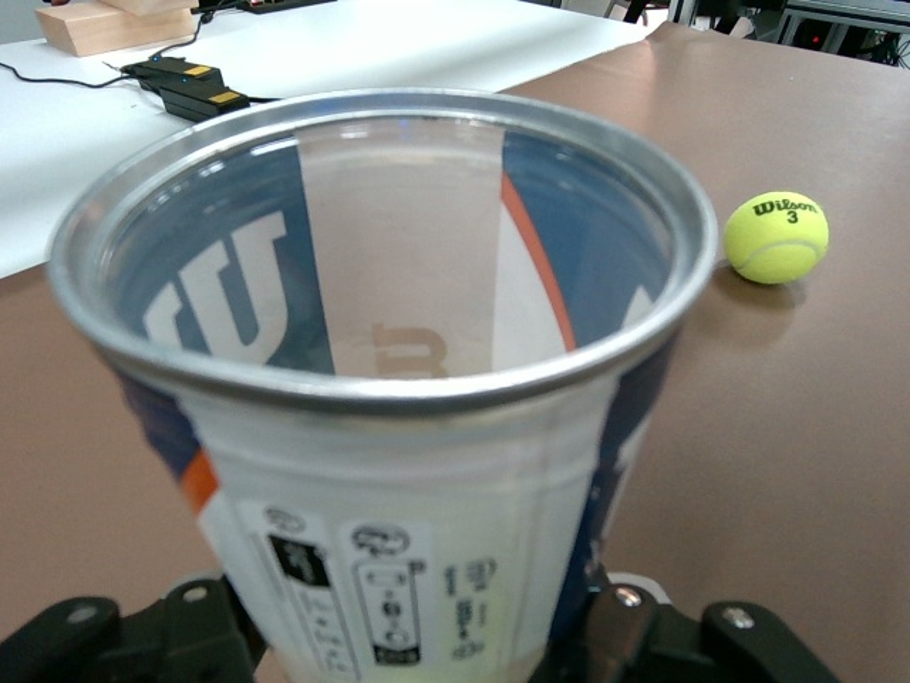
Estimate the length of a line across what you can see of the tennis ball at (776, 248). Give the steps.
Physical span ≈ 6.6 cm
Opposite edges: (776, 192), (776, 283)
Apparent span = 283 − 192 = 91 px
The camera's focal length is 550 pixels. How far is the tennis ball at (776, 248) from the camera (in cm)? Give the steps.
Depth = focal length × physical span ÷ apparent span = 550 × 6.6 ÷ 91 = 39.9 cm
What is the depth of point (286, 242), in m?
0.14
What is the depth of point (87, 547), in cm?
24.6
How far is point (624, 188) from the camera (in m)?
0.12
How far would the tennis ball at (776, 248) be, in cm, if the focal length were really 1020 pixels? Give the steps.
Depth = focal length × physical span ÷ apparent span = 1020 × 6.6 ÷ 91 = 74.0 cm
